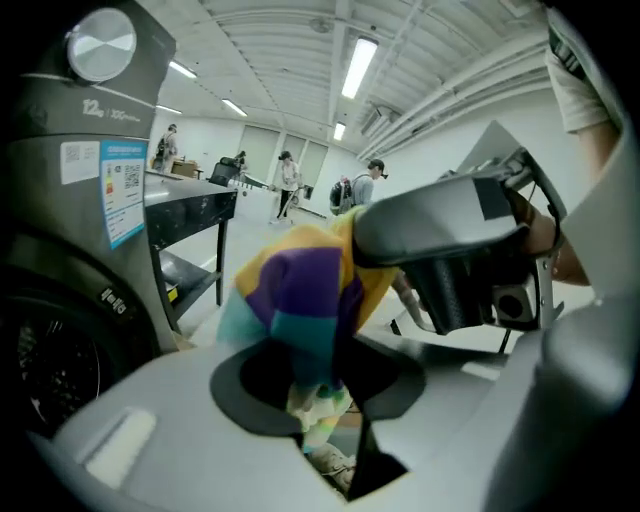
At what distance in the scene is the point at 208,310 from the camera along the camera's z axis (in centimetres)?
93.6

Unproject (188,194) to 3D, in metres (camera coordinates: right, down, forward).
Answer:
(-0.442, -0.208, 0.411)

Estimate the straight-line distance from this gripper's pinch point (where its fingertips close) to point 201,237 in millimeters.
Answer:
2311

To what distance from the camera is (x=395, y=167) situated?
8.808ft

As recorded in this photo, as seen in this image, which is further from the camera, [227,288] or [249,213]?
[249,213]

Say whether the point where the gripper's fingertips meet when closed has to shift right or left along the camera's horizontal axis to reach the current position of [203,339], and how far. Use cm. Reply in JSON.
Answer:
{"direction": "left", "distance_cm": 72.1}

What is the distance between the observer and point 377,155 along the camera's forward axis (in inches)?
147.63

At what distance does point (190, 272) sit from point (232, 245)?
119.9 centimetres

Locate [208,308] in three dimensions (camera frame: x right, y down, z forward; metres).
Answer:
(-0.799, 0.406, 0.949)

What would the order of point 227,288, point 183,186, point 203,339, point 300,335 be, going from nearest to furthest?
point 300,335 < point 183,186 < point 203,339 < point 227,288

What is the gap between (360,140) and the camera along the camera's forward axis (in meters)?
3.723

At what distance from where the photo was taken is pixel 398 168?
2.549 metres

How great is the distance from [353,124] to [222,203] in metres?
4.058

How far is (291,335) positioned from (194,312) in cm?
122.0

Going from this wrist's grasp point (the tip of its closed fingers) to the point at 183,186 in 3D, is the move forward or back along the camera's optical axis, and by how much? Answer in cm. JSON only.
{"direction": "forward", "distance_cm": 36.7}

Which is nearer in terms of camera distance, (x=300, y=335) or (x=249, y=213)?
(x=300, y=335)

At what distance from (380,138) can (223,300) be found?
3877 mm

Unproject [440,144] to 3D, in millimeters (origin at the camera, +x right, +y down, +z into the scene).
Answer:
(1707, -1508, 1434)

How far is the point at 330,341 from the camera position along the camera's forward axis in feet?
0.263

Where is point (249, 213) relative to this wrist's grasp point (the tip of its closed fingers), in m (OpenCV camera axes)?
(-1.366, -0.888, 2.776)

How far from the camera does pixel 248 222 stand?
2.762 meters

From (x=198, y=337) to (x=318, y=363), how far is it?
1.106 meters

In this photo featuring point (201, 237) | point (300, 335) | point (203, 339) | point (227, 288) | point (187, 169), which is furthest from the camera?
point (187, 169)

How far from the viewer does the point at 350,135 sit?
11.952 feet

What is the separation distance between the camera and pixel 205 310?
92.3 centimetres

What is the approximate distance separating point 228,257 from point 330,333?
6.040 ft

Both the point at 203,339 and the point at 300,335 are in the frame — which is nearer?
the point at 300,335
